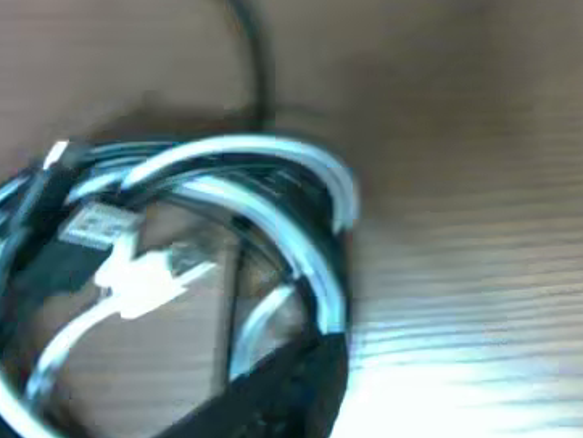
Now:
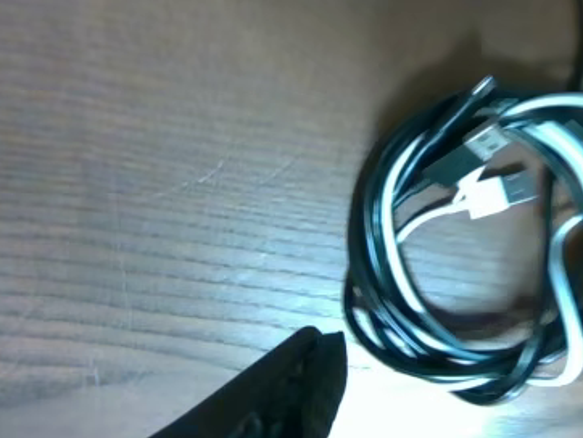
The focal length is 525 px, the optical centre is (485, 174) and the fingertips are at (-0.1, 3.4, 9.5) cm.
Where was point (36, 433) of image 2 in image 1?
out of view
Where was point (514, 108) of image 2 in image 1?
[138, 170]
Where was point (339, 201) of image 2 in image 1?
out of view
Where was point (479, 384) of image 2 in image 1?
out of view
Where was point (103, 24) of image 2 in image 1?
out of view
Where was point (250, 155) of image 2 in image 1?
out of view
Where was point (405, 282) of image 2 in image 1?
out of view
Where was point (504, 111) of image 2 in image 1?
[124, 178]
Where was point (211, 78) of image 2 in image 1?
out of view
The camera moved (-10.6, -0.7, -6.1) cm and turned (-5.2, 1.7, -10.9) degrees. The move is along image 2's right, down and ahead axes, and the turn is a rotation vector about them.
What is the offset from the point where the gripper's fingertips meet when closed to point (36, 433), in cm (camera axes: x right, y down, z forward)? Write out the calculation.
Match in image 1: out of view, so can't triangulate
Estimated depth ≈ 19.5 cm
Right of the camera ≈ -16.9 cm
Down from the camera ≈ 9.7 cm
Offset = (right, down, depth) - fingertips = (-16.9, 9.7, 19.5) - (-0.1, 3.4, 9.5) = (-16.8, 6.3, 10.0) cm
Between the fingers? no
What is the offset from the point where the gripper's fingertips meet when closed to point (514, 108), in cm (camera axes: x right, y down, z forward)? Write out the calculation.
Match in image 1: (138, 170)
Lens distortion: small
With the camera's turn undone = (138, 170) rotated by (5.2, -1.7, 10.9) degrees = (123, 53)
Disparity in x = 123 - 514 = -391 px
Pixels from centre = 123 - 485 = -362 px
Depth = (focal length * move right - pixels from centre * move ahead) / disparity = (525 * (-10.6) - (-362) * (-6.1)) / (-391) = (-5565 - 2208.2) / (-391) = -7773.2 / (-391) = 19.9 cm
Right of the camera = (x - centre x) * depth / focal length = (514 - 485) * 19.9 / 525 = 1.1 cm
Down from the camera = (y - centre y) * depth / focal length = (108 - 174) * 19.9 / 525 = -2.5 cm
Offset = (right, down, depth) - fingertips = (1.1, -2.5, 19.9) - (-0.1, 3.4, 9.5) = (1.2, -5.9, 10.4) cm
Between the fingers? no
